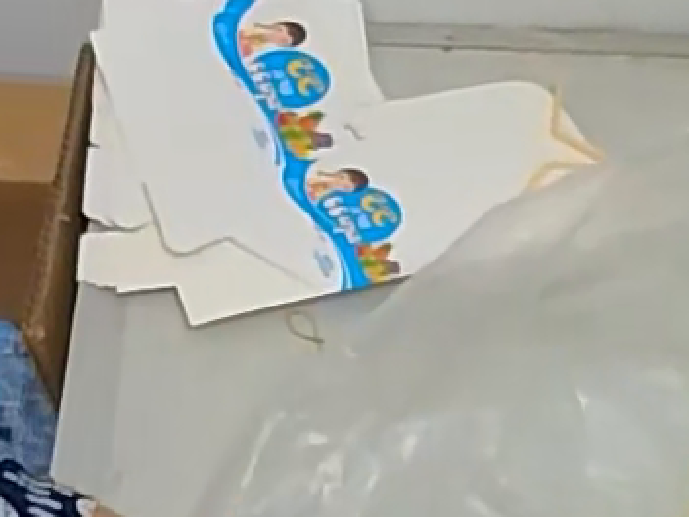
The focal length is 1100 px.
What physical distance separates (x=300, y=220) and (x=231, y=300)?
0.225 ft

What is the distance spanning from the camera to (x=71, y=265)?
0.570 metres

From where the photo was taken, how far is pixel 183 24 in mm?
701

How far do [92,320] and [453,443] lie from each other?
19.8cm

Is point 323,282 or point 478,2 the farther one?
point 478,2

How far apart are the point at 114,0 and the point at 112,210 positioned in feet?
0.593

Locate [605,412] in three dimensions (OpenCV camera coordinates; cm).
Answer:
(12.1, 7.2, 51.1)

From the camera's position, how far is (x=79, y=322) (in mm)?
546

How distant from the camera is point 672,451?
0.513 m

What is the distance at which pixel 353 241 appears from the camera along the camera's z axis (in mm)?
578

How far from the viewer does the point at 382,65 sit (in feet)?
2.438

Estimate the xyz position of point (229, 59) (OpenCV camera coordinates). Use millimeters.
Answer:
(-71, -122, 683)

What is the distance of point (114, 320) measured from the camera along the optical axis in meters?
0.546

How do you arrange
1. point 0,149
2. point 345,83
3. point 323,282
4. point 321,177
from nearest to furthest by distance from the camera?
point 323,282
point 321,177
point 345,83
point 0,149

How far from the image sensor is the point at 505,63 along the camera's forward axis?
0.738 metres

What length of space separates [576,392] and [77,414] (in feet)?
0.765

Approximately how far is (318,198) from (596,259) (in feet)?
0.620

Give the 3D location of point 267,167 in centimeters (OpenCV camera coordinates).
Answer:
(-4.3, -5.1, 61.8)

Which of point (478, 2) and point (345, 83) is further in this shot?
point (478, 2)

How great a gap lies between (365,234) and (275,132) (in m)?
0.097

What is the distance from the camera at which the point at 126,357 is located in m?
0.532

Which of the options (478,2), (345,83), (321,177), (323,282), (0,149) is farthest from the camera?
(478,2)

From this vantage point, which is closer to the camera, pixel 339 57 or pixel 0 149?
pixel 339 57
